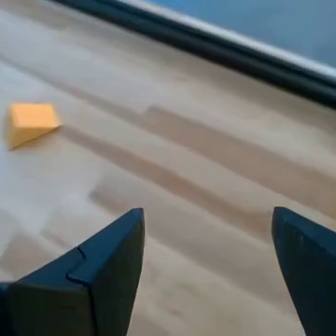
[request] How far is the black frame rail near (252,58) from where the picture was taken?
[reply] It's roughly 0.294 m from the lens.
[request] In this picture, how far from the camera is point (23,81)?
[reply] It's about 0.346 m away.
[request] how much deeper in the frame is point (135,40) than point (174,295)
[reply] About 0.086 m.
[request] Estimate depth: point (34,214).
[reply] The camera is 0.295 m from point (34,214).
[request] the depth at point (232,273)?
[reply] About 0.253 m.
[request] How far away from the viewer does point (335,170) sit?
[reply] Maybe 0.266 m.
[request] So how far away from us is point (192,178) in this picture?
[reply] Maybe 0.284 m.
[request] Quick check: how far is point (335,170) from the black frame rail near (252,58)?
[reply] It comes to 0.133 m.
